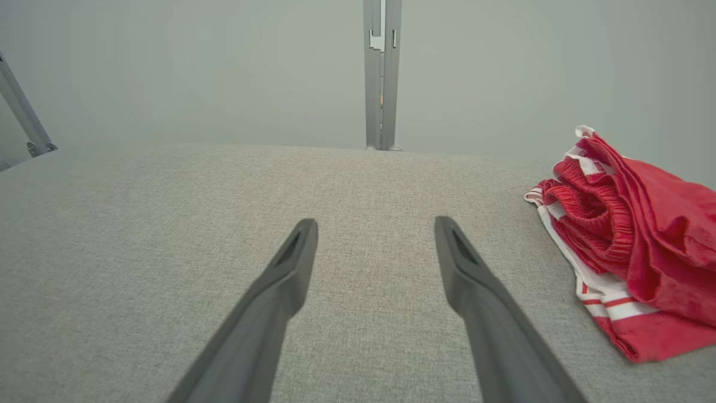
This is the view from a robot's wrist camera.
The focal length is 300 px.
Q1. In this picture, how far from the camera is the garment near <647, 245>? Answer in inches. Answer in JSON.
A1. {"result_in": 7}

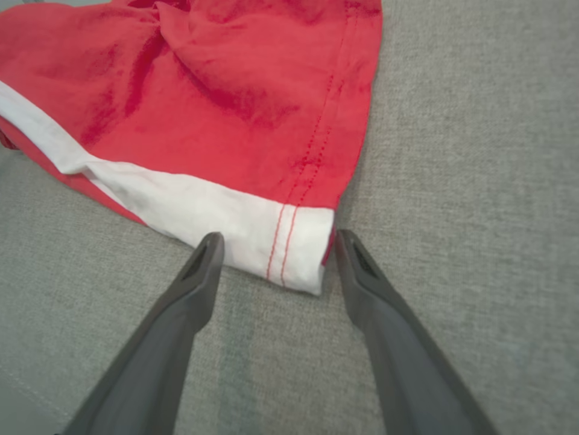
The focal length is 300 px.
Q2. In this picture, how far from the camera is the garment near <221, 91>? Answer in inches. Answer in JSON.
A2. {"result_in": 6}

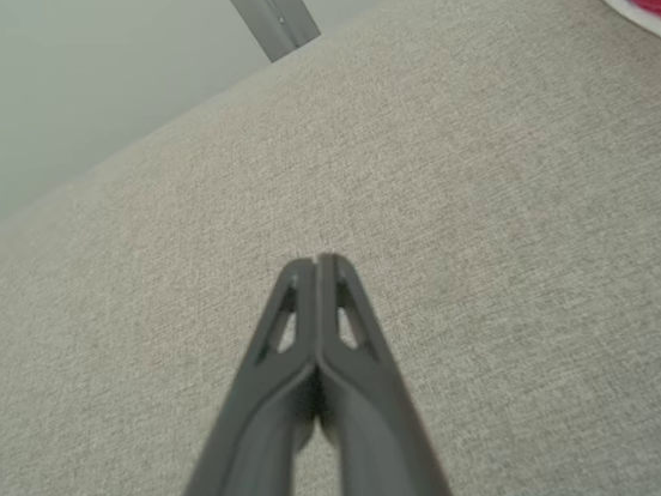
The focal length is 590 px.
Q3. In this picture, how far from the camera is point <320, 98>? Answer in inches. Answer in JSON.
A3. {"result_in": 13}

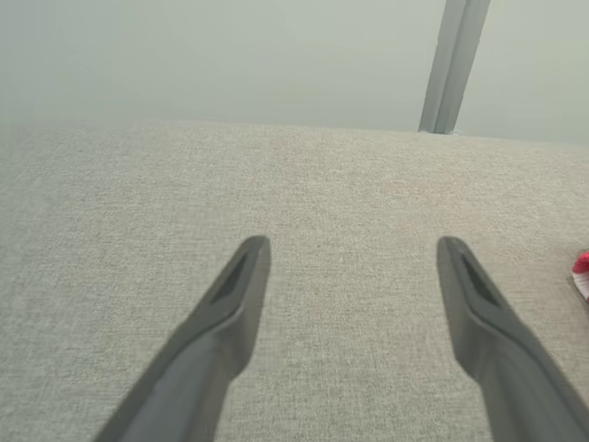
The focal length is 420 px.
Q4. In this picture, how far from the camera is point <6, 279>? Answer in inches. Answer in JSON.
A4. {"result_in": 10}

